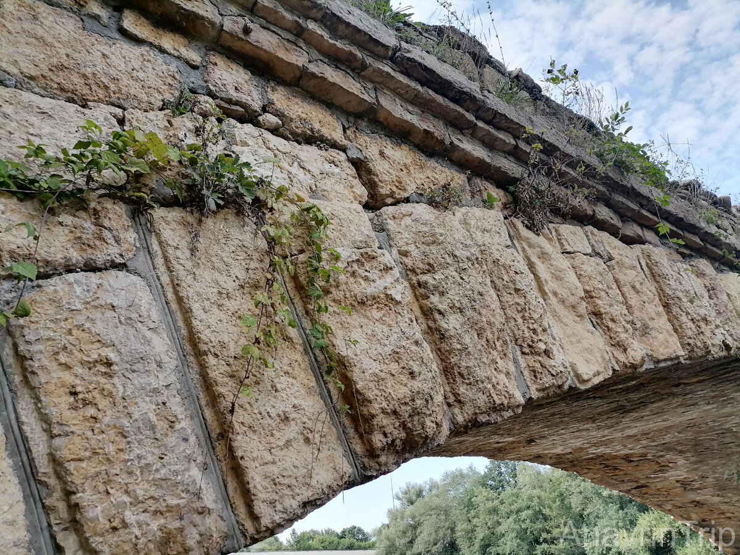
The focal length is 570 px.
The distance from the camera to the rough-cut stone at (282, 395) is 119 centimetres.
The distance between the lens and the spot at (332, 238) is 142 centimetres.
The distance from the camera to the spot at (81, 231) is 111 centimetres.
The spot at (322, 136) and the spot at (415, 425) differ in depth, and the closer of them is the spot at (415, 425).
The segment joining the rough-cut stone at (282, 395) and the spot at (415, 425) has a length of 33 centimetres.
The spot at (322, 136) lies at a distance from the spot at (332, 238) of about 35 centimetres.
